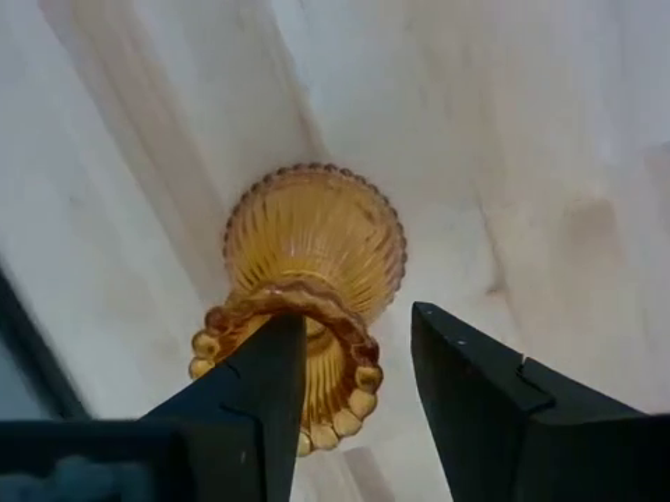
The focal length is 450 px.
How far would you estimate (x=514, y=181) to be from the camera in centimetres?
16.8

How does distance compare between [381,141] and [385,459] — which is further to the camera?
[385,459]

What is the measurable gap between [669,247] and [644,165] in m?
0.03

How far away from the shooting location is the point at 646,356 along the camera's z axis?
7.24 inches

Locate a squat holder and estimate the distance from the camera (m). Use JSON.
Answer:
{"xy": [314, 265], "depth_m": 0.123}

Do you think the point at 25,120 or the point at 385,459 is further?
the point at 385,459

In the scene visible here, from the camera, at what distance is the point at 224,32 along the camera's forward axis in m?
0.16

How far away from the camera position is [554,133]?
0.536 feet

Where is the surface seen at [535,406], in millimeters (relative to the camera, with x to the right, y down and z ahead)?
(27, 21, 63)

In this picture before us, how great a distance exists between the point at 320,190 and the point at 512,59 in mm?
82

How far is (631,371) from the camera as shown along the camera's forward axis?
7.31 inches

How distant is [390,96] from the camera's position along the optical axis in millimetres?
161

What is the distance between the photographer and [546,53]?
15.7cm

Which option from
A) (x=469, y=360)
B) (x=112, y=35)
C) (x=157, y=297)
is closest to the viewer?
(x=469, y=360)

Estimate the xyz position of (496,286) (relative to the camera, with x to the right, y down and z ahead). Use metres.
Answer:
(0.063, 0.014, 0.178)

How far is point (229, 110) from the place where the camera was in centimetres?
16.4

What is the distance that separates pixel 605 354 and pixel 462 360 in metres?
0.14

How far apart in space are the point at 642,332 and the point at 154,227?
197 mm
